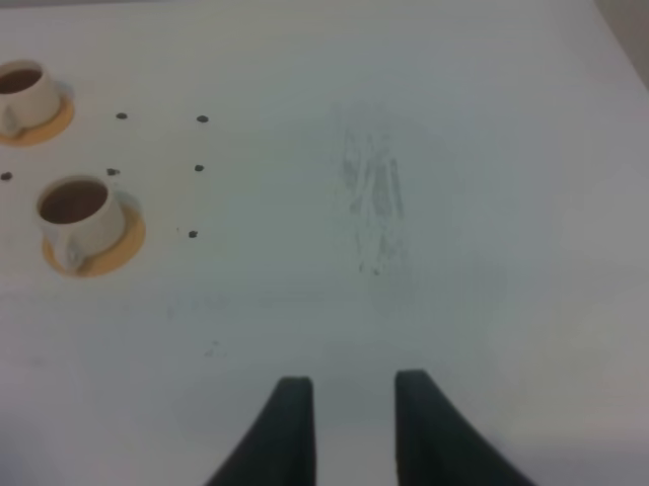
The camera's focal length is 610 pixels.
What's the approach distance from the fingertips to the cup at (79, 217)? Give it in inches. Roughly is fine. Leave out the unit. 13
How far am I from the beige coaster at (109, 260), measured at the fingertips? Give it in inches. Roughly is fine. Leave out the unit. 14
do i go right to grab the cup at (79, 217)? No
